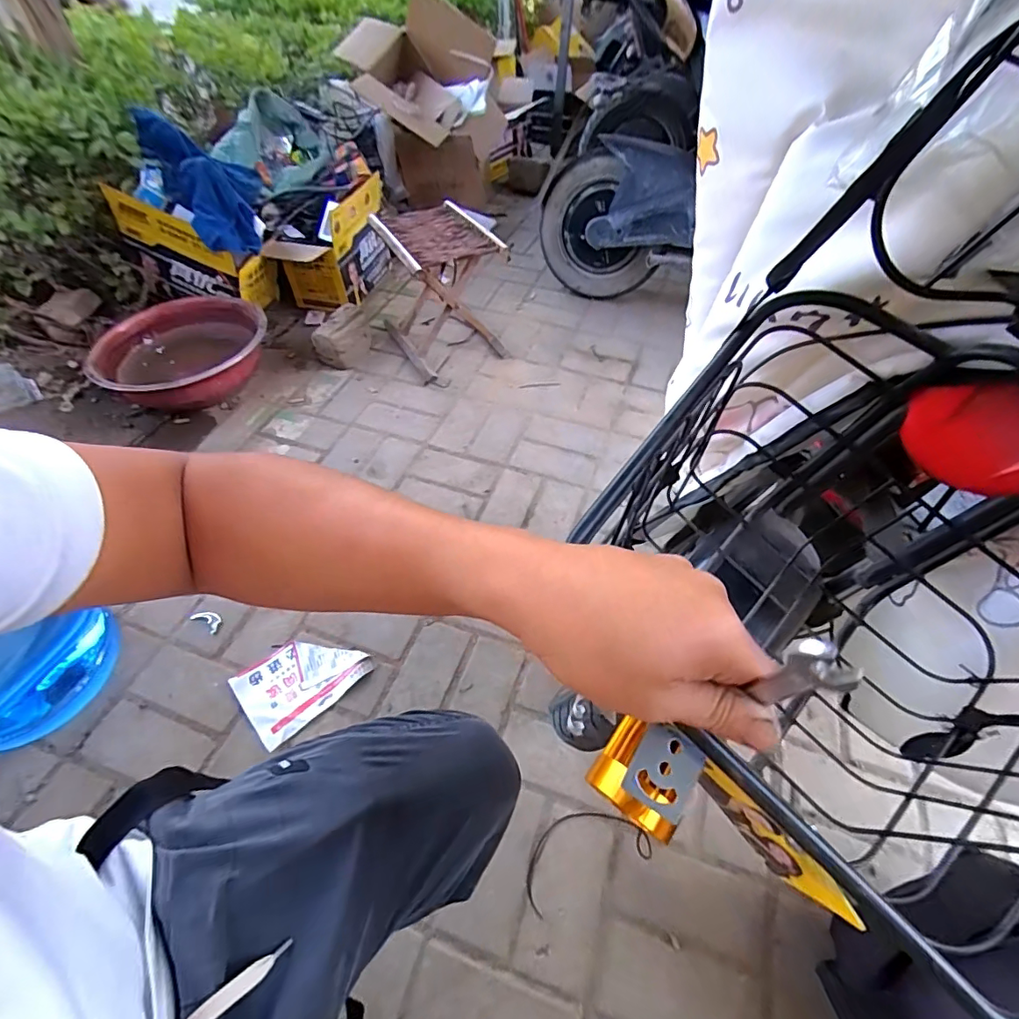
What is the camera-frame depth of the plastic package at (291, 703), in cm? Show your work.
Edges: (251, 727), (368, 654)
Real size across the view ~ 22.6 cm
Apparent size = sqrt((368 - 251)**2 + (727 - 654)**2) = 138 px
Focal length ~ 510 px
Depth = focal length * real size / apparent size = 510 * 22.6 / 138 = 83.5 cm
